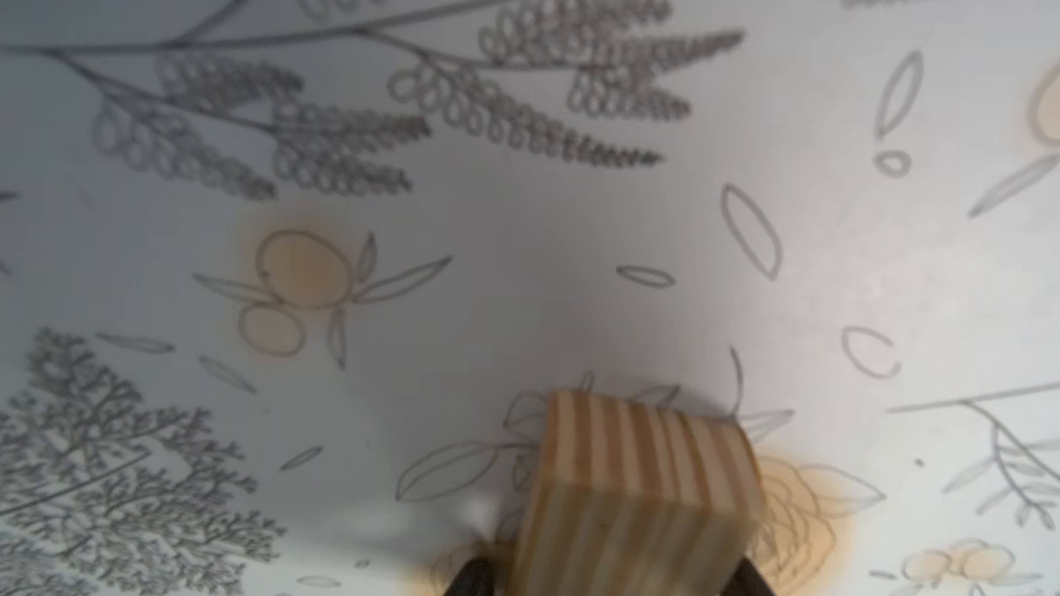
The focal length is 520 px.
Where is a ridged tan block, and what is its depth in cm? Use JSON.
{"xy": [639, 525], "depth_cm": 7.1}
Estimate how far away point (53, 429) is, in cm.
8.0
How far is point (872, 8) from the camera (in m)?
0.050
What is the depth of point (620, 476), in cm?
6.8
